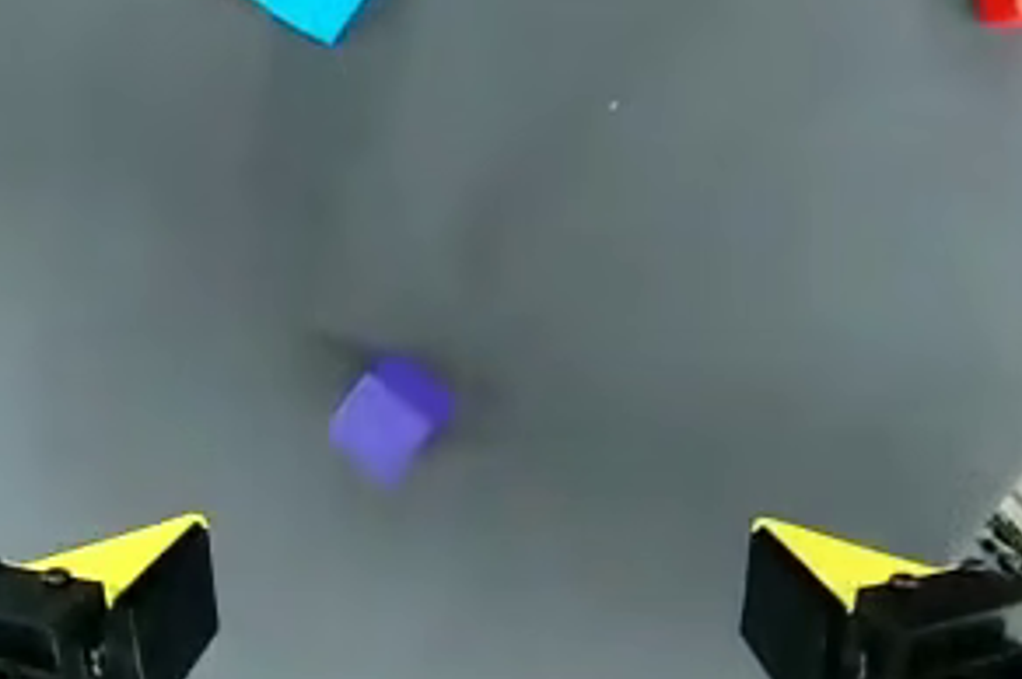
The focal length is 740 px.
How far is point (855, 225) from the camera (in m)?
0.234
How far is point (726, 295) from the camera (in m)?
0.247
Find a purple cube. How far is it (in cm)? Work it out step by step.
Position in the image: (390, 418)
Endpoints: (351, 383), (425, 447)
Apparent size = √((425 − 351)² + (447 − 383)²) = 98 px
True size ≈ 3.4 cm
Distance = focal length × true size / apparent size = 740 × 3.4 / 98 = 25.7 cm
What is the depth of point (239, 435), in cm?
29.9
